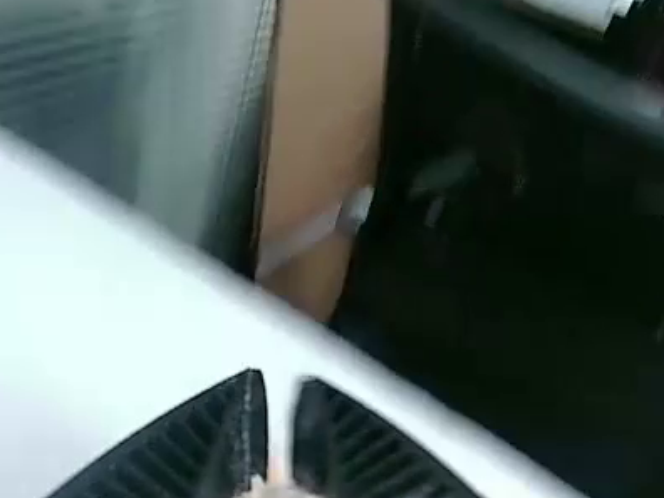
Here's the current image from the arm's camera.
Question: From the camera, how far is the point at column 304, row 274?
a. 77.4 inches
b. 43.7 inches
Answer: b. 43.7 inches

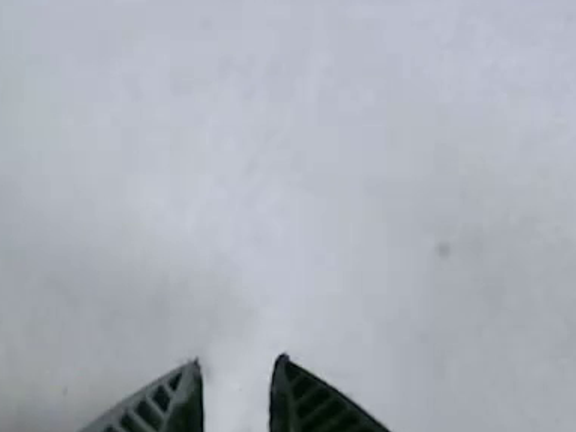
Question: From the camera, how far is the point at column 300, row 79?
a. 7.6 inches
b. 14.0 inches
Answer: a. 7.6 inches

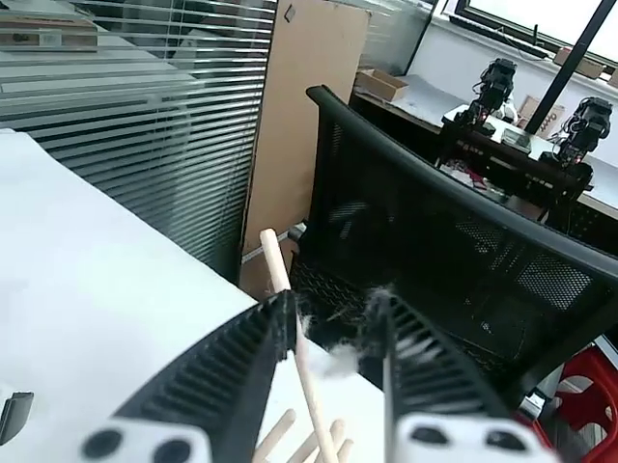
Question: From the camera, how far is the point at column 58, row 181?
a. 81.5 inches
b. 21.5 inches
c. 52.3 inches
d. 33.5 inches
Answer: b. 21.5 inches

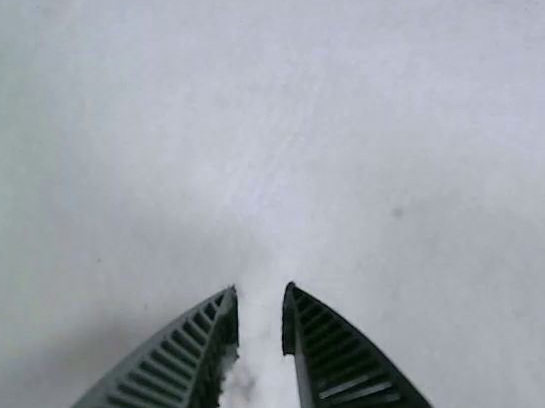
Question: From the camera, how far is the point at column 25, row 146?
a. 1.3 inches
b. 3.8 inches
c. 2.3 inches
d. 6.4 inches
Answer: d. 6.4 inches

